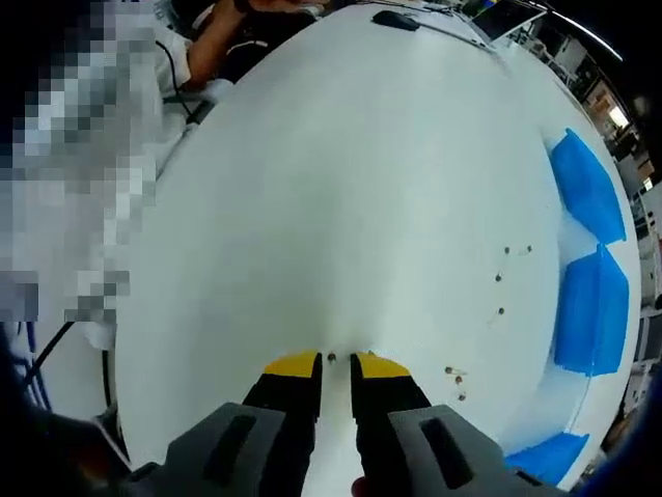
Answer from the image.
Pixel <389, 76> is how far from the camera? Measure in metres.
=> 0.194 m
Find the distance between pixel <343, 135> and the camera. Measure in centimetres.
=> 16.5 cm
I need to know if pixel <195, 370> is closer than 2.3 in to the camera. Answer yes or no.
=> no
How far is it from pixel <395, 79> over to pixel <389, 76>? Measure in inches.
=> 0.4 in
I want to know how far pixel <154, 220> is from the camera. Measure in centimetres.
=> 15.1 cm
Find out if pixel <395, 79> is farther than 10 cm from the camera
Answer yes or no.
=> yes
